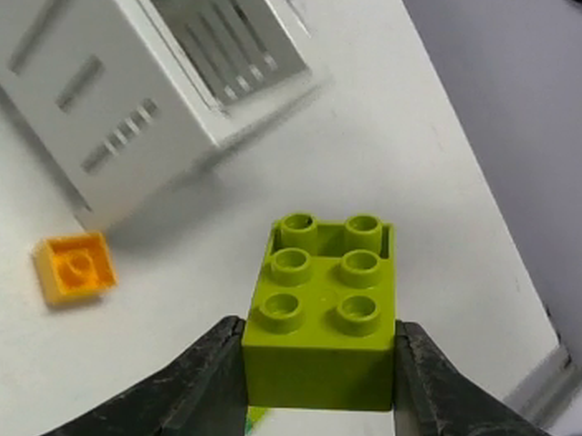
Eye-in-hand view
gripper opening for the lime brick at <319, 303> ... 3.1 cm
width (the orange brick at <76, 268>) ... 3.8 cm
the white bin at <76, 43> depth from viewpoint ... 30.1 cm
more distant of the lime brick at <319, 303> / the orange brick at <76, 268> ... The orange brick
